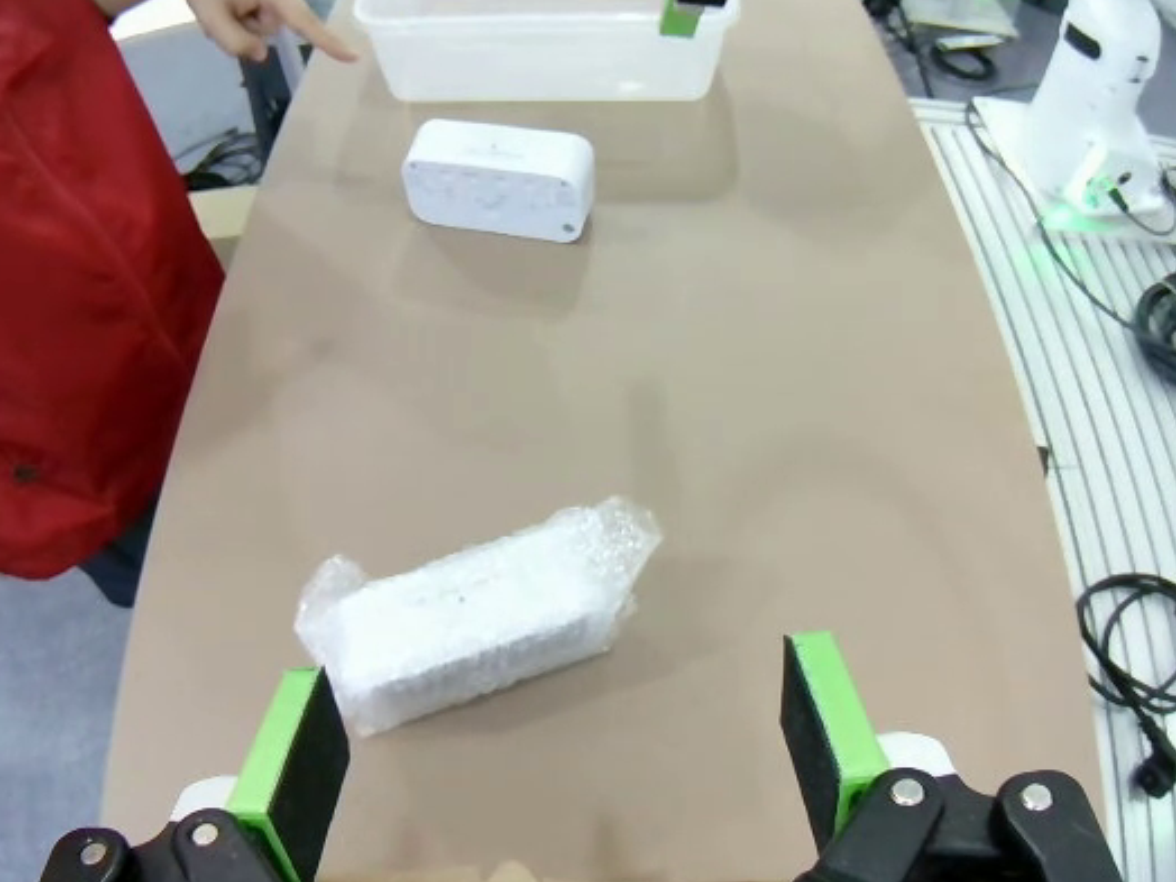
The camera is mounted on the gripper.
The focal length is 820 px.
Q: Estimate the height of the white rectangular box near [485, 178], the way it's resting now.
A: In this pose, the height of the white rectangular box near [485, 178] is 7.2 centimeters.
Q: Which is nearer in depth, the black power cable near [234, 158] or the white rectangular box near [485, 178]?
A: Of the black power cable near [234, 158] and the white rectangular box near [485, 178], nearest the camera position is the white rectangular box.
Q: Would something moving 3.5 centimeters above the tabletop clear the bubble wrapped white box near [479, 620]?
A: No.
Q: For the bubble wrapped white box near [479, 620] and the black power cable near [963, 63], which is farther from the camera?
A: Given the bubble wrapped white box near [479, 620] and the black power cable near [963, 63], the farther one from the lens is the black power cable.
